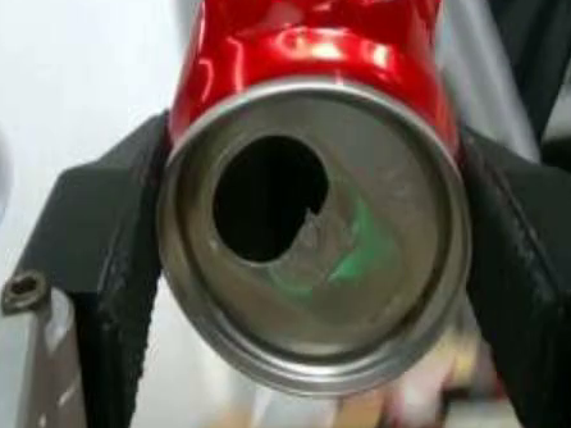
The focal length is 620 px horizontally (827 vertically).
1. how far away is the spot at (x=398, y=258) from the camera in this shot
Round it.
12 centimeters.
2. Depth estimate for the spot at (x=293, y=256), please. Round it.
12 centimeters.
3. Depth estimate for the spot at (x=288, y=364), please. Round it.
13 centimeters.
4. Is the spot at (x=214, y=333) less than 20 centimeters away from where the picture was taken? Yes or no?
Yes.
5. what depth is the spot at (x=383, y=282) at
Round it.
12 centimeters.
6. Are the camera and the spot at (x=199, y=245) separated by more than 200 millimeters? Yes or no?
No.
